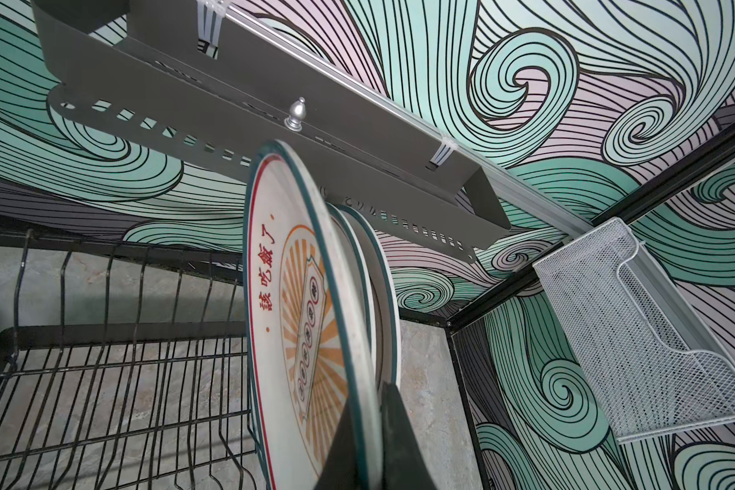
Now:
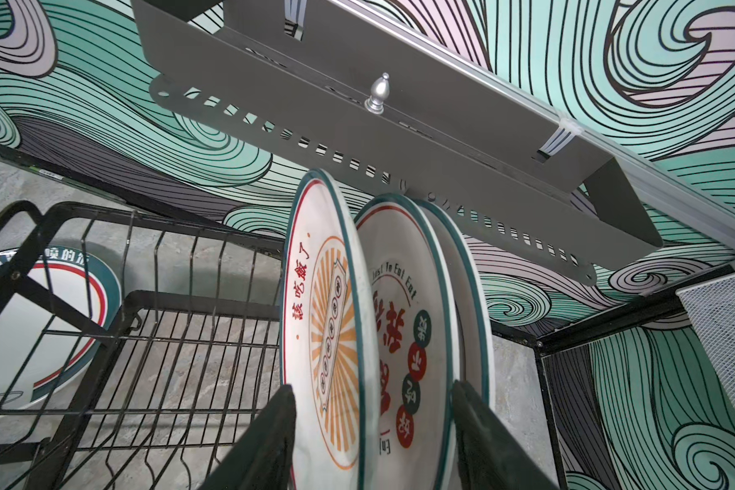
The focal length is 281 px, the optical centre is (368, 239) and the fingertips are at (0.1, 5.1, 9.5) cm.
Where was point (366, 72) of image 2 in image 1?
[282, 92]
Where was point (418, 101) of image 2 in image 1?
[329, 118]
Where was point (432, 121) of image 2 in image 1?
[342, 135]
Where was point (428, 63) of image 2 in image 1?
[338, 89]
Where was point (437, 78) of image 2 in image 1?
[347, 102]
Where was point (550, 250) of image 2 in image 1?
[442, 239]
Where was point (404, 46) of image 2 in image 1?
[316, 73]
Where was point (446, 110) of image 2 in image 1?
[355, 128]
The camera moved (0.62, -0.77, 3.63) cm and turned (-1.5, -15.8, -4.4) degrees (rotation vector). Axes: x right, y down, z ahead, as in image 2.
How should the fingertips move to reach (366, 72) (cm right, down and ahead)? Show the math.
In image 1: (282, 92)
Lens distortion: small
Without the rotation = (282, 92) rotated by (1.5, 15.8, 4.4) degrees = (373, 85)
Shift in y = 85 − 72 = 13 px
Pixels from centre = 85 − 239 = -154 px
Depth = (focal length × move down − pixels from centre × move ahead) / shift = (281 × (-0.77) − (-154) × 3.63) / 13 = (-216.37 − (-559.02)) / 13 = 342.65 / 13 = 26.4 cm
Right of the camera ≈ -0.2 cm
Down from the camera ≈ -14.7 cm
Offset = (right, down, depth) − fingertips = (-0.2, -14.7, 26.4) − (0.1, 5.1, 9.5) = (-0.3, -19.8, 16.9) cm
Between the fingers? no
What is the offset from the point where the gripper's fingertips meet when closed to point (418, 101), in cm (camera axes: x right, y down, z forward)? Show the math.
In image 1: (329, 118)
Lens distortion: small
Without the rotation = (329, 118) rotated by (1.5, 15.8, 4.4) degrees = (417, 109)
Shift in y = 109 − 101 = 8 px, too small to triangulate
Depth by eye ≈ 27.7 cm
Right of the camera ≈ 4.9 cm
Down from the camera ≈ -12.7 cm
Offset = (right, down, depth) − fingertips = (4.9, -12.7, 27.7) − (0.1, 5.1, 9.5) = (4.8, -17.8, 18.2) cm
Between the fingers? no
